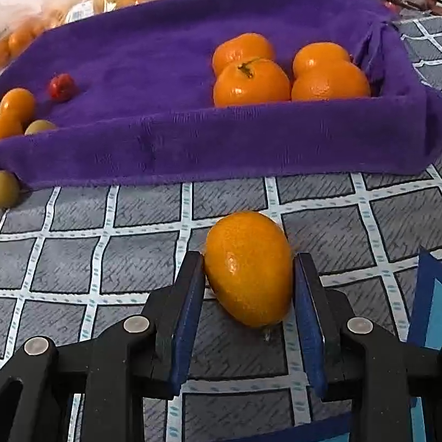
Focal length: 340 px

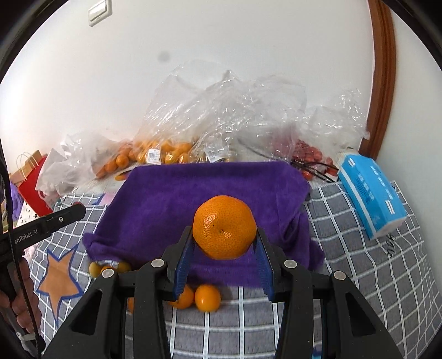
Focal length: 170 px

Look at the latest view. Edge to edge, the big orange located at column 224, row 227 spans 4.0 centimeters.
